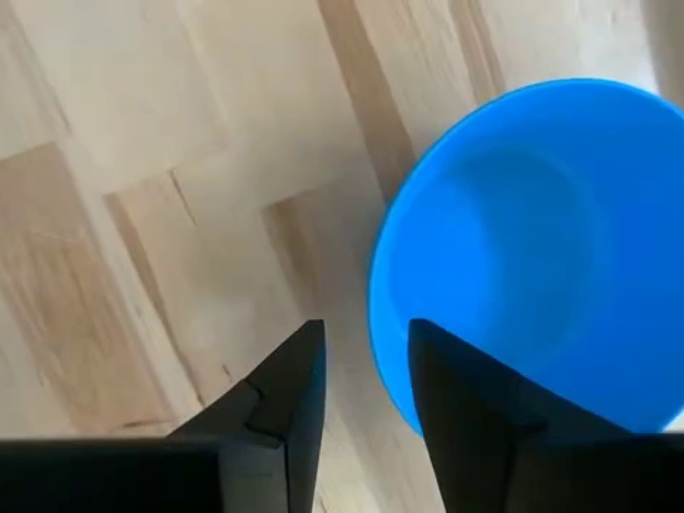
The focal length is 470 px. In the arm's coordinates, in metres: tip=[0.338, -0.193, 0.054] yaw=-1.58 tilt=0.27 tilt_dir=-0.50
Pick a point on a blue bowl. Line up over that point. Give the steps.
Blue bowl: pixel (563, 235)
Where the gripper would land: (334, 287)
Error right in the image ≈ 0.090 m
Error up in the image ≈ 0.020 m
Image right, in the arm's axes = (cos(yaw), sin(yaw)) = (cos(-1.58), sin(-1.58)) = (-0.009, -1.000)
Image up, in the arm's axes = (-sin(yaw), cos(yaw)) = (1.000, -0.009)
Move = error right × image right + error up × image up = 0.090 × (-0.009, -1.000) + 0.020 × (1.000, -0.009) = (0.019, -0.090) m
New position = tip + move = (0.338, -0.193) + (0.019, -0.090) = (0.357, -0.283) m
Distance to move = √(0.019² + (-0.090)²) = 0.092 m
Lined up already (within 0.02 m)? 0.092 ≥ 0.02, so no
